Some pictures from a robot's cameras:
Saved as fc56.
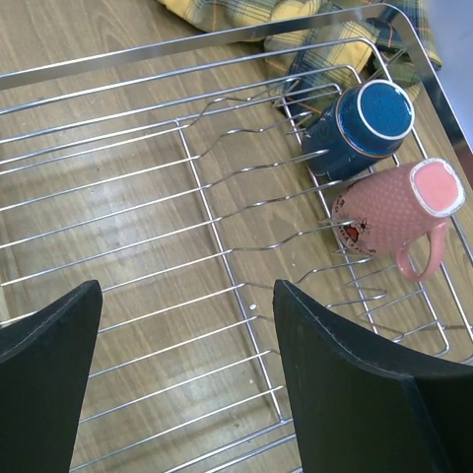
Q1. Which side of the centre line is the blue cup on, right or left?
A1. right

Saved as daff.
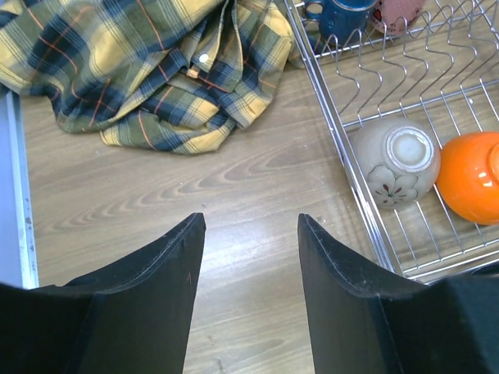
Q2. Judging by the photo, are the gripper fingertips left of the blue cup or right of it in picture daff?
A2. left

